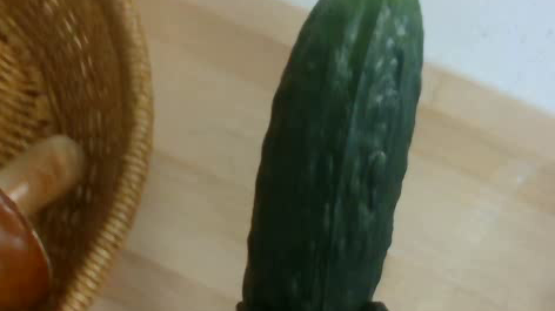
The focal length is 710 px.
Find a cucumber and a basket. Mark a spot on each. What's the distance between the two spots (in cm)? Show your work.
Cucumber: at (336, 141), depth ≈ 15.1 cm
Basket: at (0, 42), depth ≈ 32.6 cm
Gap across the image ≈ 13.5 cm
Depth gap = 32.6 - 15.1 = 17.5 cm
Distance = √(gap across the image² + depth gap²) = √(13.5² + 17.5²) = 22.1 cm
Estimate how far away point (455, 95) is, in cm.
33.8
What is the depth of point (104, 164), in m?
0.30
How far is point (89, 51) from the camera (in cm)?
29.7
